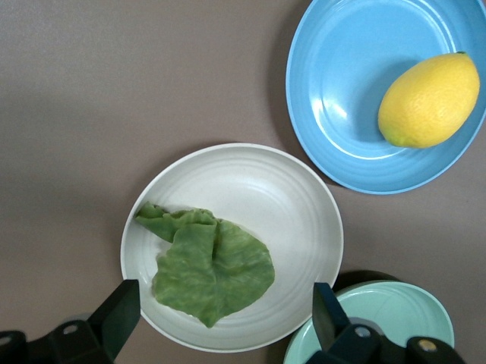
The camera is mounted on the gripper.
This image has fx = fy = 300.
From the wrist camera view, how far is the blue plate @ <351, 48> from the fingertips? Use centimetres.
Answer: 23.0 cm away.
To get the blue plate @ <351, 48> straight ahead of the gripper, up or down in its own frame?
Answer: You'd move up.
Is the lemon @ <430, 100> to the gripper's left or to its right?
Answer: Right.
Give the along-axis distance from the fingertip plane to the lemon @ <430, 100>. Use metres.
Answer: 0.070 m forward.
